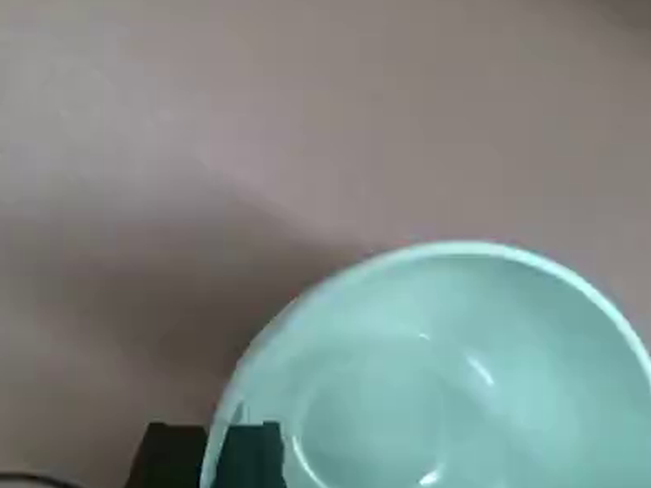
the spot at pixel (528, 150) minus the cup seen at (468, 398) depth (millimeters): 62
the spot at pixel (402, 192) camera depth (millimeters): 239
lens-to-spot at pixel (440, 125) distance (millimeters): 241
the spot at pixel (382, 85) depth estimate (millimeters): 236
the spot at pixel (303, 277) distance from lens (millimeters): 233
the spot at pixel (20, 373) z-depth (millimeters): 212
estimated depth of the spot at pixel (202, 70) (millimeters): 222
